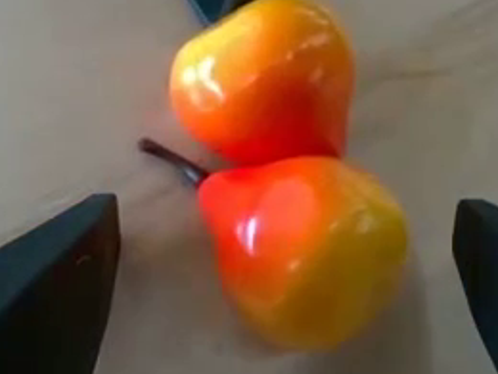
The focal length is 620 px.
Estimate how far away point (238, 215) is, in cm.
9.7
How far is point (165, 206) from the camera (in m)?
0.11
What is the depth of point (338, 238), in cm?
9.0
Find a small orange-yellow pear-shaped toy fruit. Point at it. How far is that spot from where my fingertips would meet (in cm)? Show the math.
Where the fingertips would meet: at (283, 233), depth ≈ 11.0 cm
Small orange-yellow pear-shaped toy fruit: at (263, 71), depth ≈ 9.8 cm
Forward = object depth - fingertip depth = 9.8 - 11.0 = -1.2 cm
Right of the fingertips ≈ -0.4 cm
Down from the fingertips ≈ -2.7 cm
Straight-line distance = √(forward² + right² + down²) = √((-1.2)² + (-0.4)² + (-2.7)²) = 3.0 cm
